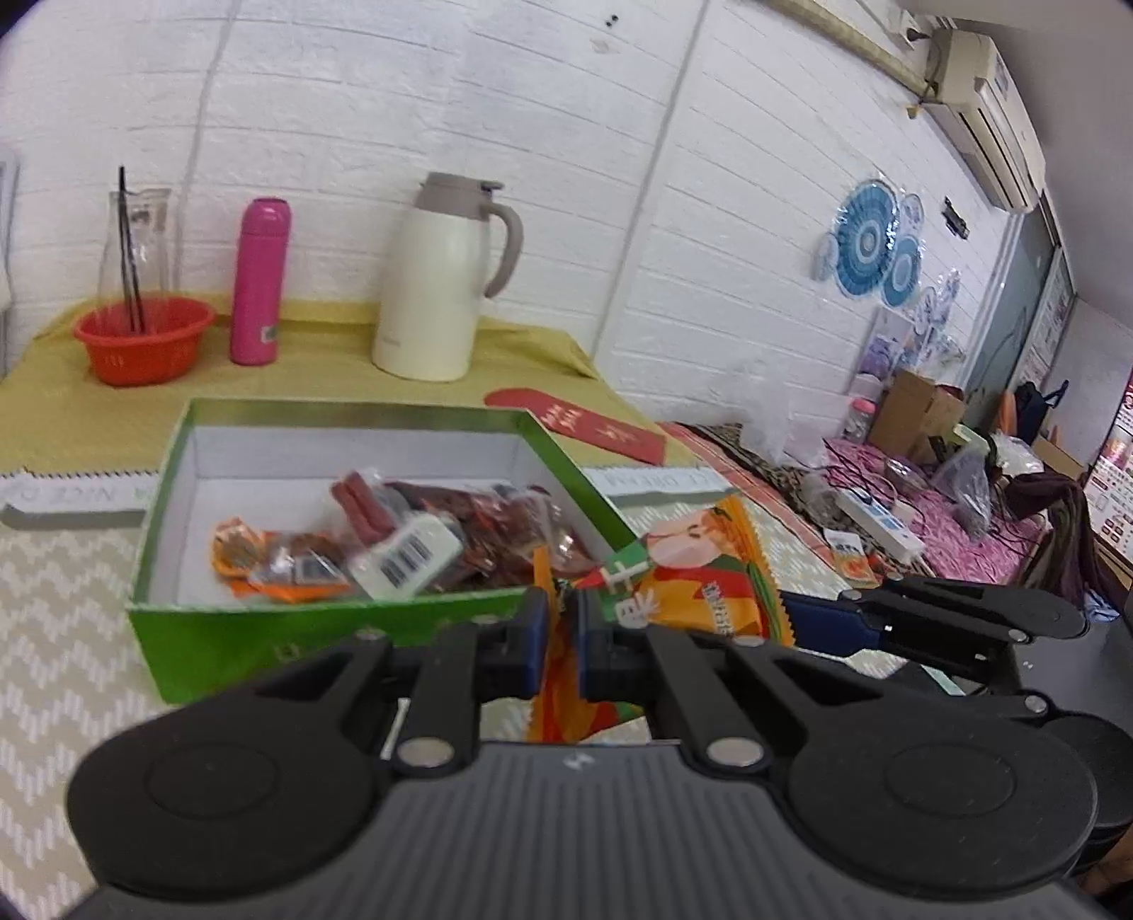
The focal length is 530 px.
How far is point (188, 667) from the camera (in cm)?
17.3
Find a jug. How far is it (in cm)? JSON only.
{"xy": [439, 284], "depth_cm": 57.3}
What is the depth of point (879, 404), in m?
1.408
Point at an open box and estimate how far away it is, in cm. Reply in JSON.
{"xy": [212, 623], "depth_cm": 16.9}
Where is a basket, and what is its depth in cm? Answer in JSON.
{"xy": [141, 344], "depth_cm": 36.5}
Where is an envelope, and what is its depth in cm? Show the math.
Pixel: (581, 425)
Edges: (491, 392), (665, 454)
Apparent span = √((665 − 491)² + (454 − 392)²) = 185 px
Physical span ≈ 22.7 cm
Distance = focal length × physical span / apparent span = 530 × 22.7 / 185 = 65.0 cm
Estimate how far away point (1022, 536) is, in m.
1.152
